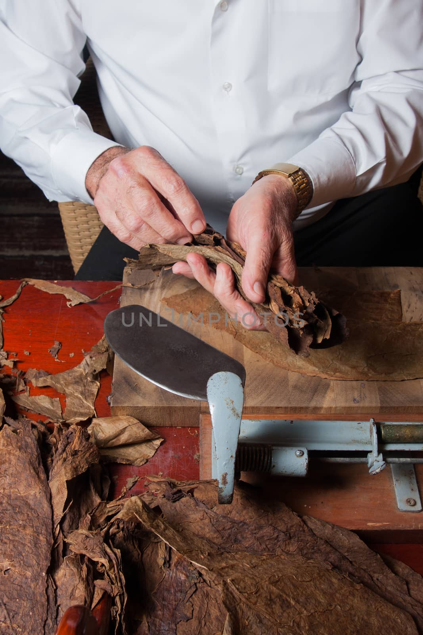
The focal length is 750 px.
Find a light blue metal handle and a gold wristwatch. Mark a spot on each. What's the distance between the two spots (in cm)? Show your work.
Light blue metal handle: pixel (225, 427), depth ≈ 65.9 cm
Gold wristwatch: pixel (295, 181), depth ≈ 88.7 cm
Gap in the image plane ≈ 27.1 cm
Depth gap = 88.7 − 65.9 = 22.8 cm
Distance = √(gap in the image plane² + depth gap²) = √(27.1² + 22.8²) = 35.4 cm
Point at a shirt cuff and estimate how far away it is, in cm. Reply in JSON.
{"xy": [326, 170], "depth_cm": 91.3}
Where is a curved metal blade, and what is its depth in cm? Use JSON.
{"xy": [166, 351], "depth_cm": 82.5}
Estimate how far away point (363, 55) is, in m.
0.967
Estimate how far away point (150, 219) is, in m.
0.855
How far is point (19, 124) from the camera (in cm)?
97.5
